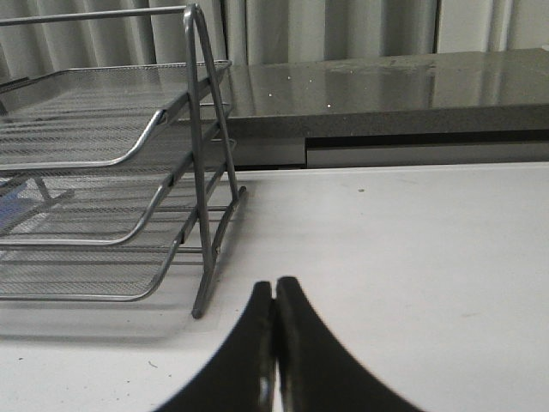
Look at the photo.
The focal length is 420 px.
Q1. What is the depth value of the spot at (494, 266)? Use inches.
A1. 17.1 inches

Q2. Which is more close to camera, the spot at (74, 298) or the spot at (334, 190)?
A2. the spot at (74, 298)

Q3. I'd like the distance from the camera to the spot at (246, 45). Use inches.
A3. 50.4 inches

Q4. Out of the spot at (370, 131) and the spot at (479, 374), which one is the farther away?
A4. the spot at (370, 131)

